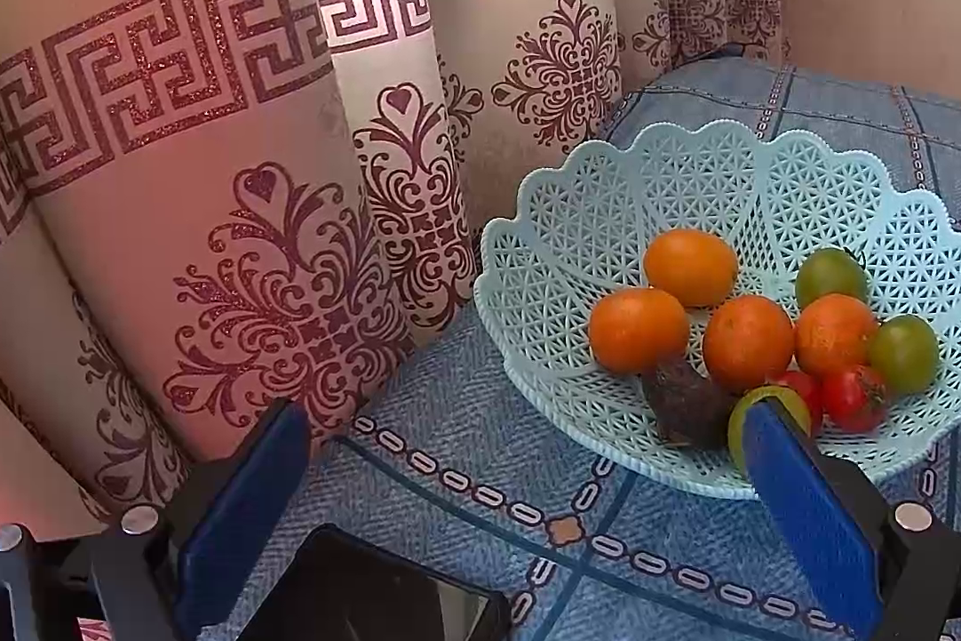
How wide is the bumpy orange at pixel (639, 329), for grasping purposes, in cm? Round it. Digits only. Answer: 4
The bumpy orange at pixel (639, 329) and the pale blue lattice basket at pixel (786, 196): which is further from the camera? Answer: pale blue lattice basket
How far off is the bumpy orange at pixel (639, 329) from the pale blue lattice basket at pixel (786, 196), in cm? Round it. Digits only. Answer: 13
